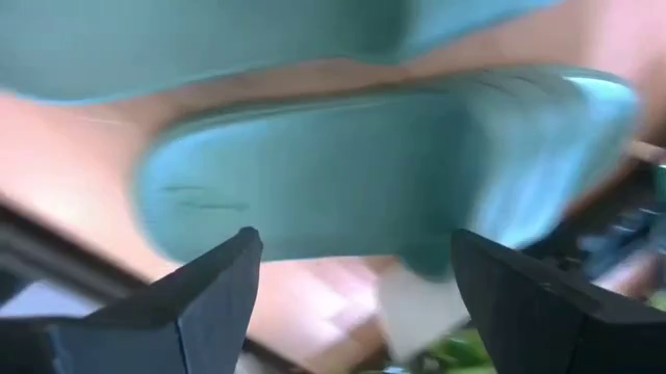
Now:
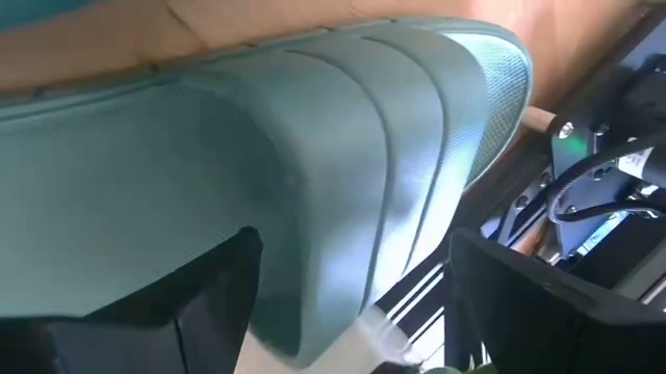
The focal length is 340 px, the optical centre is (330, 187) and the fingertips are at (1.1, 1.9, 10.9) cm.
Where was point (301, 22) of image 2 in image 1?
[465, 65]
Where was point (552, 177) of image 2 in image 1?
[653, 202]
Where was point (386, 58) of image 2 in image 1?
[529, 88]
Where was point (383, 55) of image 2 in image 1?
[529, 88]
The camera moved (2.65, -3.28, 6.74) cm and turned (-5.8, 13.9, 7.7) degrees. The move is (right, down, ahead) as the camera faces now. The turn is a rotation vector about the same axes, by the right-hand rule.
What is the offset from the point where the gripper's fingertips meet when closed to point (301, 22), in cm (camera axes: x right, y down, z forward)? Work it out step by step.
In image 1: (465, 65)
Lens distortion: small
Corrected for the turn = (465, 65) rotated by (5.8, -13.9, -7.7) degrees = (361, 21)
Disparity in x = 361 - 301 = 60 px
Pixels from centre = 361 - 330 = 31 px
Depth = (focal length * move right - pixels from centre * move ahead) / disparity = (340 * 2.65 - 31 * 6.74) / 60 = (901 - 208.94) / 60 = 692.06 / 60 = 11.5 cm
Right of the camera = (x - centre x) * depth / focal length = (301 - 330) * 11.5 / 340 = -1.0 cm
Down from the camera = (y - centre y) * depth / focal length = (22 - 187) * 11.5 / 340 = -5.6 cm
Offset = (right, down, depth) - fingertips = (-1.0, -5.6, 11.5) - (1.1, 1.9, 10.9) = (-2.1, -7.5, 0.6) cm
Is that point where the fingertips would close? no
